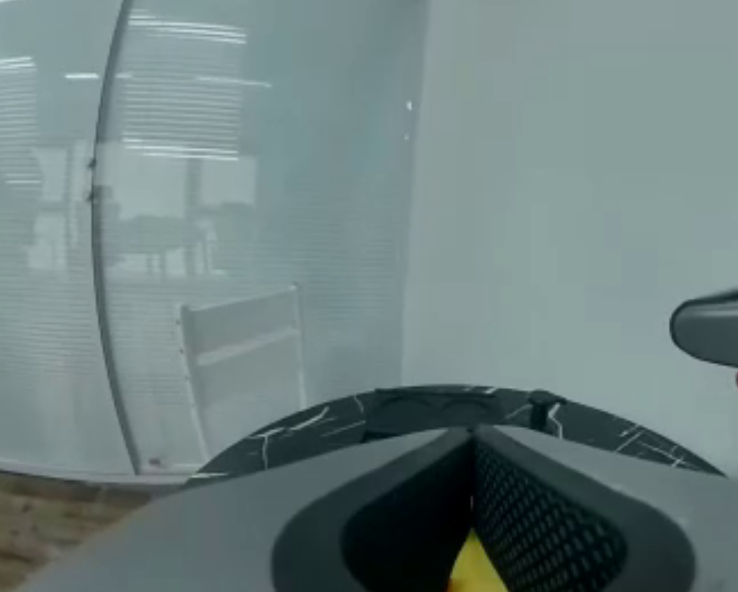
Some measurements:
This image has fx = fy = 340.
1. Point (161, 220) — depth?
Maybe 112.4 cm.
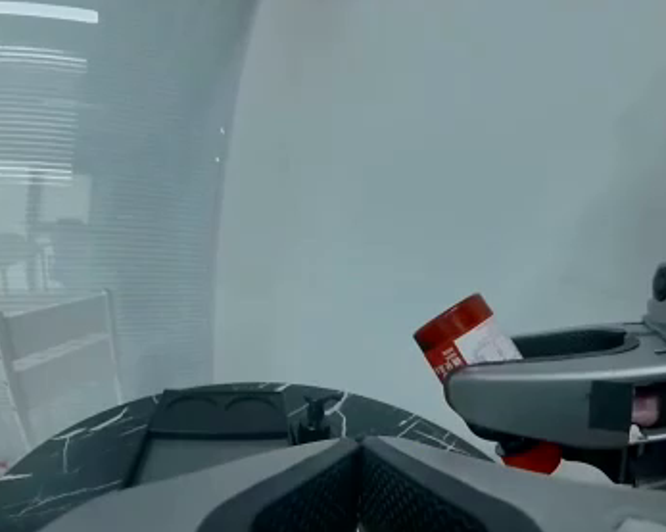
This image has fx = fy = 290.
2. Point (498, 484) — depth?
Maybe 5.6 cm.
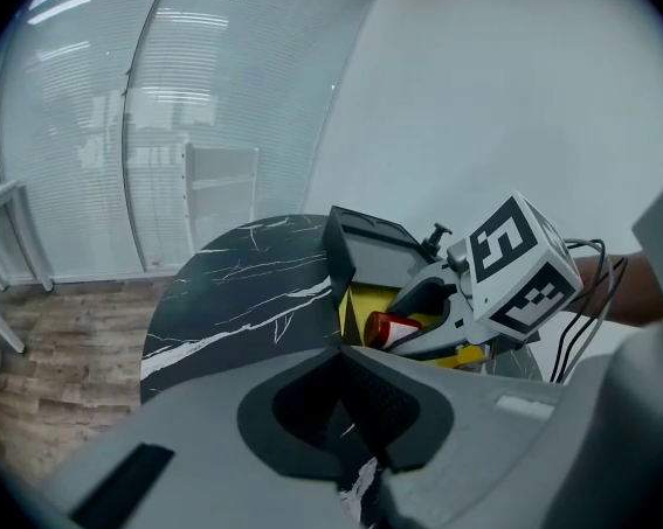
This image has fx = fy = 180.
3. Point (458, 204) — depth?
Maybe 61.9 cm.
